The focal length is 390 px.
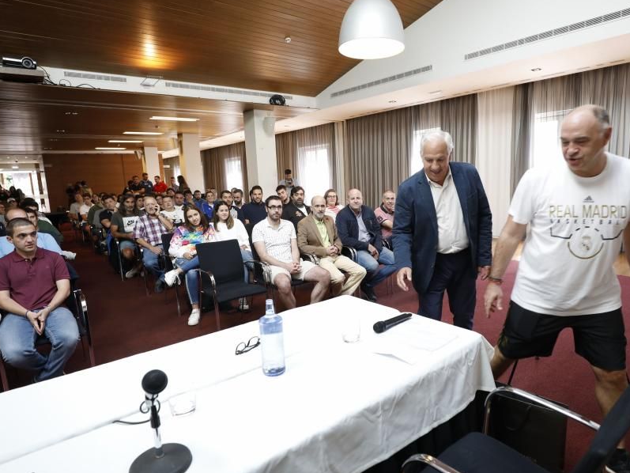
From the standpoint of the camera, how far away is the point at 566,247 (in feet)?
5.47

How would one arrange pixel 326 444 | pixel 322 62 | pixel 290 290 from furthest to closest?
pixel 322 62 → pixel 290 290 → pixel 326 444

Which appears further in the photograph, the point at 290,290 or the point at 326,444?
the point at 290,290

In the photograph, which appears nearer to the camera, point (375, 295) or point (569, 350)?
point (569, 350)

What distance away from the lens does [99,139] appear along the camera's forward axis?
39.9 feet

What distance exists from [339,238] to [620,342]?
9.38 feet

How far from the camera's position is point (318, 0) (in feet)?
17.7

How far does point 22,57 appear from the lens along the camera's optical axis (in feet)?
16.7

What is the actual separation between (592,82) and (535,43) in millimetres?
1545

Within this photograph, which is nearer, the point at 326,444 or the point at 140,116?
the point at 326,444

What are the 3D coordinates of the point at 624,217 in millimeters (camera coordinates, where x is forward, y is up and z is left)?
(1592, 71, -1207)

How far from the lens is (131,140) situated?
500 inches

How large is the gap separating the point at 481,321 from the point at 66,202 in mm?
17035

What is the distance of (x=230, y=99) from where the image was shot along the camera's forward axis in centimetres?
738

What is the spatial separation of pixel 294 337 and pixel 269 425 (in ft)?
1.97

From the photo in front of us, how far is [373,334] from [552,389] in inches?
59.1

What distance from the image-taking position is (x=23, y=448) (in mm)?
1025

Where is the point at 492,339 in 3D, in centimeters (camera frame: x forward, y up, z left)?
(316, -82, -140)

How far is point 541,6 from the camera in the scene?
519cm

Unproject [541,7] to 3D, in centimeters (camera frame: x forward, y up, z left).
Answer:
(520, 290, -286)

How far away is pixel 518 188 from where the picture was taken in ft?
5.84

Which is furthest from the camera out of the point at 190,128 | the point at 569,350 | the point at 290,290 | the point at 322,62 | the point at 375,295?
the point at 190,128

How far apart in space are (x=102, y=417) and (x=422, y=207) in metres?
1.82
